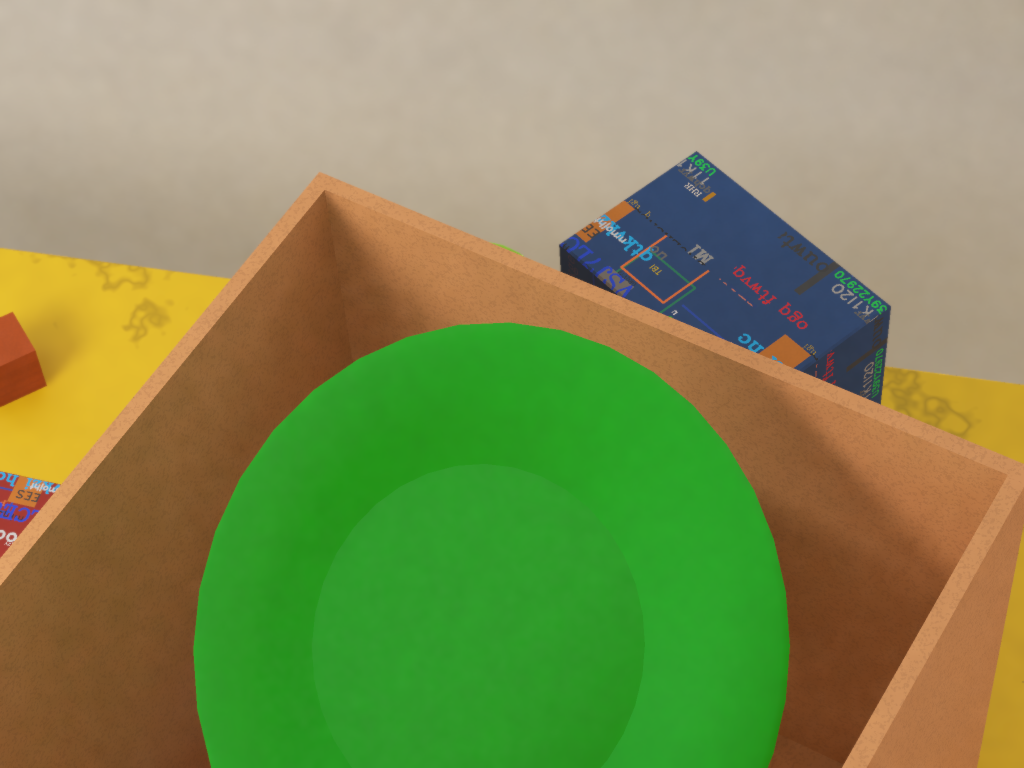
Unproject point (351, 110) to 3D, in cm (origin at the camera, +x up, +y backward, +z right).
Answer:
(13.8, -128.2, -8.1)

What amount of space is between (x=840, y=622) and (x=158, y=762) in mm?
249

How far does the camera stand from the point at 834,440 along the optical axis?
2.647 ft

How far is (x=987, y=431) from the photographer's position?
1.052 metres

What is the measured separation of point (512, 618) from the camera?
772mm

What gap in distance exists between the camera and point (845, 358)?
0.874m

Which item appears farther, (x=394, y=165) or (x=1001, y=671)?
(x=394, y=165)

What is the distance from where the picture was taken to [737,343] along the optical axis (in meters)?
0.866

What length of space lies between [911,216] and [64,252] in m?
0.480

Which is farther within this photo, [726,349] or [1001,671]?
[1001,671]

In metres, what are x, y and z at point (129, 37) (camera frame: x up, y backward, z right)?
(0.174, -1.274, -0.192)

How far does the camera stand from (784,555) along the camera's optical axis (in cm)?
87.2

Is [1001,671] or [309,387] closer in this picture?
[309,387]

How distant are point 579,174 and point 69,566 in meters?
0.540

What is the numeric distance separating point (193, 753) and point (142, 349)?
225mm

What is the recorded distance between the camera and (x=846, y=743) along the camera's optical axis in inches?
37.23

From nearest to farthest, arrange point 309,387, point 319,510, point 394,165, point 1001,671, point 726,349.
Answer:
point 319,510 < point 726,349 < point 309,387 < point 1001,671 < point 394,165

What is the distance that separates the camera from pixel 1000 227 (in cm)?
125.0

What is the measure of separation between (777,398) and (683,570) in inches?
2.51

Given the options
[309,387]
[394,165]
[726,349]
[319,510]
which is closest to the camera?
[319,510]

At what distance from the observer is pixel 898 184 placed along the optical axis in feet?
4.071

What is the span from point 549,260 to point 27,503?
43.5cm

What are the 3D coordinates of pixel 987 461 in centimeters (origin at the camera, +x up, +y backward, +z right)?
(-2.4, -77.5, 14.5)
